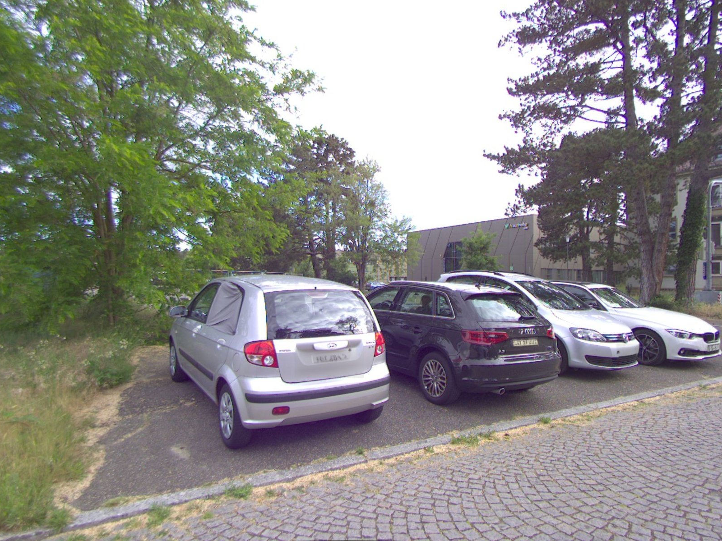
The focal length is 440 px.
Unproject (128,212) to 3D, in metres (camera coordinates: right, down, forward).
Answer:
(-3.94, -0.95, 7.47)

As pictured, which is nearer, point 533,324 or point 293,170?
point 533,324

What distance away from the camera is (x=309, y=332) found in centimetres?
397

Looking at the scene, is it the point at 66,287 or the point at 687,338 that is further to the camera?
the point at 687,338

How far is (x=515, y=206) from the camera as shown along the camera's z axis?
73.0ft

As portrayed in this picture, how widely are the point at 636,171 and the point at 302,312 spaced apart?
14668 millimetres

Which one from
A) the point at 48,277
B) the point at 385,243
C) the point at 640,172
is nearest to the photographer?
the point at 48,277

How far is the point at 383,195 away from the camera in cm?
4630

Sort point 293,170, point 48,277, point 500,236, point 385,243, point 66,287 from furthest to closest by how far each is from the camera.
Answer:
point 500,236, point 385,243, point 293,170, point 66,287, point 48,277

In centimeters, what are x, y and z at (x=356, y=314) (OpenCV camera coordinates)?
(-5, 44, 463)

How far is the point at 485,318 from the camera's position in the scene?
17.1 ft

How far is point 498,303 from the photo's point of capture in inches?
252

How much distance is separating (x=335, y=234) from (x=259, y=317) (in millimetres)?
44714

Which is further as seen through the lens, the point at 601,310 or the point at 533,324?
the point at 601,310

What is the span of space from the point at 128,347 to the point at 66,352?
891mm

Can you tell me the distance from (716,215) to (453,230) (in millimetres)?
33551

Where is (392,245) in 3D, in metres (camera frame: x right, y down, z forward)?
(3.42, -2.65, 48.50)

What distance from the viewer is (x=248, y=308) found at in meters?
3.93

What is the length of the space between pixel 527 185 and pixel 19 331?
20.5 meters

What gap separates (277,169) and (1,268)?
204 inches

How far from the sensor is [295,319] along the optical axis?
441 centimetres

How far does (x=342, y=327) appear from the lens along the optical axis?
461 centimetres

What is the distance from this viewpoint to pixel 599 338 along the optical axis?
6956 mm
